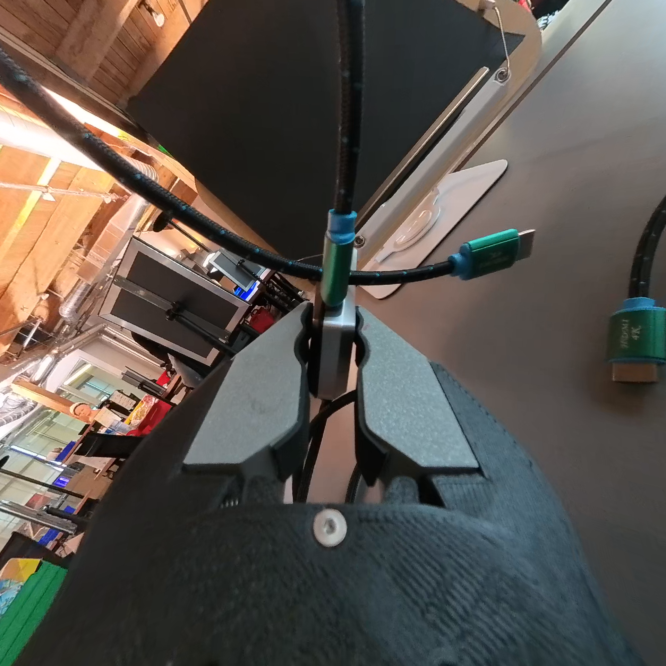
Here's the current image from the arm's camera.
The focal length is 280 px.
Question: Which of the point at (365,164) or the point at (101,240) is the shorter distance from the camera?
Answer: point at (365,164)

Question: What's the range from the camera to the point at (98,173) (cm)?
Answer: 416.6

Question: How do the point at (387,371) and the point at (406,466) compare, which is closer to the camera?
Answer: point at (406,466)

Question: quick check: the point at (660,546) or the point at (63,538) closer to cam?
Answer: point at (660,546)

Question: Distance between the point at (101,240) and the point at (387,371) please
[cm]
Answer: 616.8

